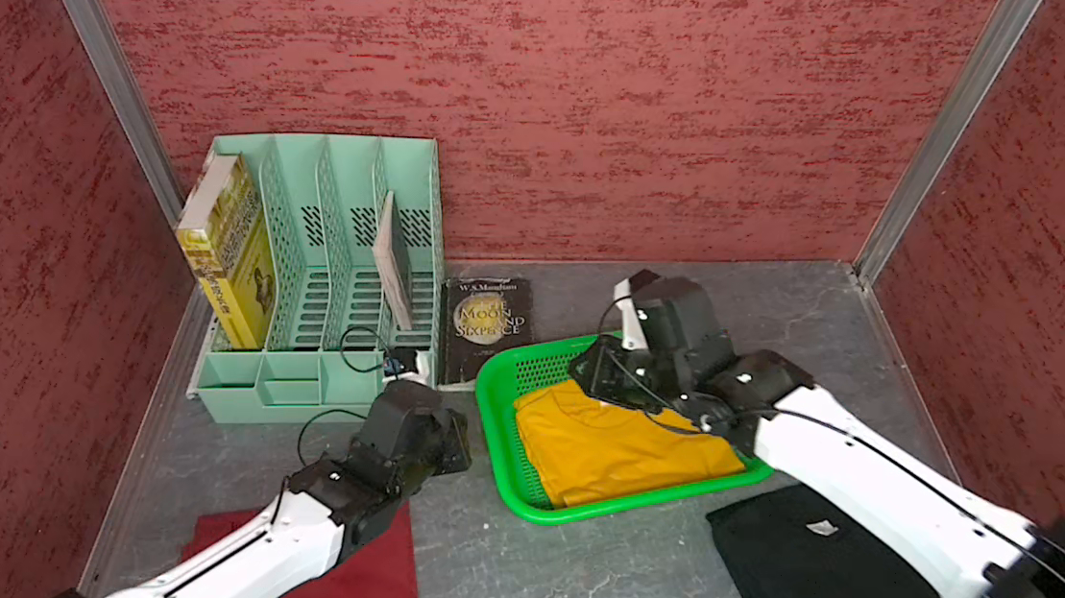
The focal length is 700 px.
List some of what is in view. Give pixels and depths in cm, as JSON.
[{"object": "yellow book", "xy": [224, 242], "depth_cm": 94.8}, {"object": "thin grey book", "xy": [390, 248], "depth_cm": 100.0}]
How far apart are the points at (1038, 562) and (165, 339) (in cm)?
115.5
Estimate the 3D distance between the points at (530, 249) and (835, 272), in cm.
54.3
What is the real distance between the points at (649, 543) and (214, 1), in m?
0.912
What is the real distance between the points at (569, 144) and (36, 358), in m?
0.775
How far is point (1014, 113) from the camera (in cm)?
92.3
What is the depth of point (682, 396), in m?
0.600
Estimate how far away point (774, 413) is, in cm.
54.7
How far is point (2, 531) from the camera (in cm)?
77.6
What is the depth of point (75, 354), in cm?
90.1
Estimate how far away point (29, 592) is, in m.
0.822
